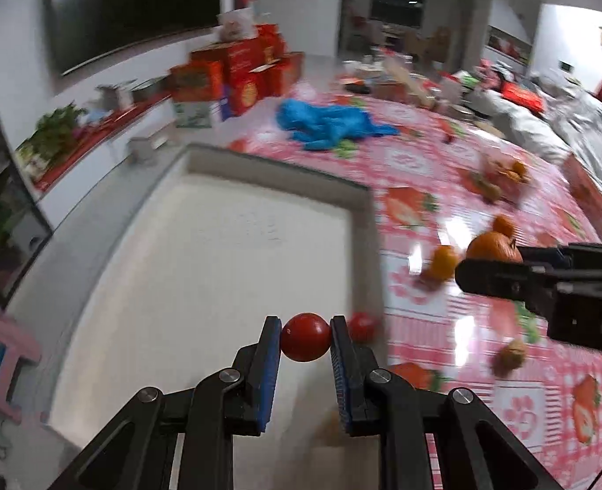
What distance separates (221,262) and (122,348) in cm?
10.7

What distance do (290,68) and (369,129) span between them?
234.0 centimetres

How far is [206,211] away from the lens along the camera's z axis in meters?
0.249

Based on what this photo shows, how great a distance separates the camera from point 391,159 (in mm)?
399

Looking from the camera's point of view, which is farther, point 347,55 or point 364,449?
point 347,55

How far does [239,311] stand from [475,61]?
5027mm

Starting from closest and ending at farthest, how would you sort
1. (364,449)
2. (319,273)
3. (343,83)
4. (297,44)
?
1. (364,449)
2. (319,273)
3. (343,83)
4. (297,44)

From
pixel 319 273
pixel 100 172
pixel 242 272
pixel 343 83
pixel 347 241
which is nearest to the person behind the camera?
pixel 242 272

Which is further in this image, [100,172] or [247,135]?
[100,172]

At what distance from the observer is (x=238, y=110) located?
1800mm

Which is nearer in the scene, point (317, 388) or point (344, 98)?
point (317, 388)

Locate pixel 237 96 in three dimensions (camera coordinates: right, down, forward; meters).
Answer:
(-0.459, -1.075, 1.725)

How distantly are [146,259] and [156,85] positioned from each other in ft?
6.068

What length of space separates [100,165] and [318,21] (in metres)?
4.025

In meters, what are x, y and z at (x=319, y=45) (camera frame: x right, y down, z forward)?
(0.288, -3.271, 3.576)

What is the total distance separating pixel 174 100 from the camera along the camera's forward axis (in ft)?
5.152

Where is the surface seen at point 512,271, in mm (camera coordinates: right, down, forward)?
(94, 11, 94)

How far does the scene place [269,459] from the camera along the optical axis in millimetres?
137

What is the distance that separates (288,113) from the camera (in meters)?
0.440

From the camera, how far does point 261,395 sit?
0.235 feet

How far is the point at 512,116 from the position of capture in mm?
1342

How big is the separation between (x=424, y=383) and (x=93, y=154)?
162.2 cm

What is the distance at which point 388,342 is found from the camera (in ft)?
0.559
